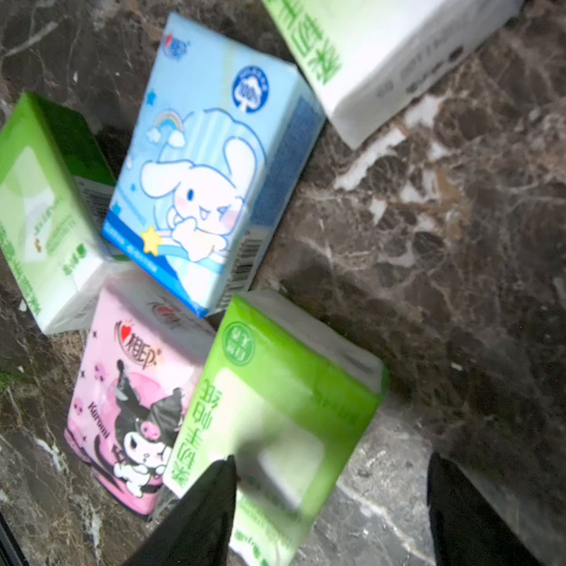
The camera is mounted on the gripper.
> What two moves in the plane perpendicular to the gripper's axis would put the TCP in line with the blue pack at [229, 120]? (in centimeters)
2.8 cm to the left / 8.8 cm up
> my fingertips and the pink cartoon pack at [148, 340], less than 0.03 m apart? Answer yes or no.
No
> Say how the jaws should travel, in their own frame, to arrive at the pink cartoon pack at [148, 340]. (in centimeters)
6.0 cm to the left / 2.7 cm up / 2.4 cm forward
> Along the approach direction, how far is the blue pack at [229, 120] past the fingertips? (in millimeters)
35 mm
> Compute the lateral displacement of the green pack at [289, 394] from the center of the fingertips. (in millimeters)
11 mm to the left
